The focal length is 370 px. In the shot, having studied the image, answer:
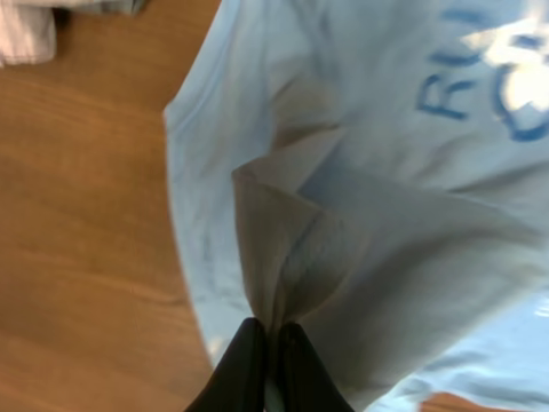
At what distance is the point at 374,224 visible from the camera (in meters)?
0.287

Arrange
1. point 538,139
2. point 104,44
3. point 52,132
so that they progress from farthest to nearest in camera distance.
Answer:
point 52,132 > point 104,44 > point 538,139

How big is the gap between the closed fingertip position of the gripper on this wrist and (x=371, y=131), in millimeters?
206

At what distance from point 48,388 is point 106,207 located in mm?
254

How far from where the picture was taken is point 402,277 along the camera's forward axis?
0.295 meters

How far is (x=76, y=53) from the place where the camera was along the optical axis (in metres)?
0.292

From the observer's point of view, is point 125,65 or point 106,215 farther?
point 106,215

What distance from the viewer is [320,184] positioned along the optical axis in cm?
28.6

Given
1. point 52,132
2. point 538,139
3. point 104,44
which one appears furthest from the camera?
point 52,132

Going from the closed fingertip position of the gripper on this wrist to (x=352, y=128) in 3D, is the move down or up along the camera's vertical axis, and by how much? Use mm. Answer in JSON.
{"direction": "up", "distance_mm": 90}

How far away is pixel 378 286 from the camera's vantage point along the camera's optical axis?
0.977ft

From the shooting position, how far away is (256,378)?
2.65 inches

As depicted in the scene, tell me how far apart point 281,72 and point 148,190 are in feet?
0.491

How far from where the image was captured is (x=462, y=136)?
0.846 feet

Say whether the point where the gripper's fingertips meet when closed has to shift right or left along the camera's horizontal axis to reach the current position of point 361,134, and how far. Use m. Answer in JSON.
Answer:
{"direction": "right", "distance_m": 0.064}

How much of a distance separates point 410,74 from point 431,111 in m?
0.029

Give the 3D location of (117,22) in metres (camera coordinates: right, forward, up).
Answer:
(-0.118, 0.279, 0.138)

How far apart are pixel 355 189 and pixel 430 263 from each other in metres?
0.084

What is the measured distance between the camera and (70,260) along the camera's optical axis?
1.180ft

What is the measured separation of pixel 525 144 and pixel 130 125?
0.295 meters

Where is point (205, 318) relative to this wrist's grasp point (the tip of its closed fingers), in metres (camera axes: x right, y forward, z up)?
(-0.065, 0.257, -0.073)

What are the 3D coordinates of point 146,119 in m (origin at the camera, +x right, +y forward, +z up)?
(-0.102, 0.299, 0.069)

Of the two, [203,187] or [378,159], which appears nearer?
[378,159]

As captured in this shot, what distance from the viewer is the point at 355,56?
0.256 m

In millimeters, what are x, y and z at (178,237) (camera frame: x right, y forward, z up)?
(-84, 328, -28)

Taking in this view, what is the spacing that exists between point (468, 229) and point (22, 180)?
0.384 meters
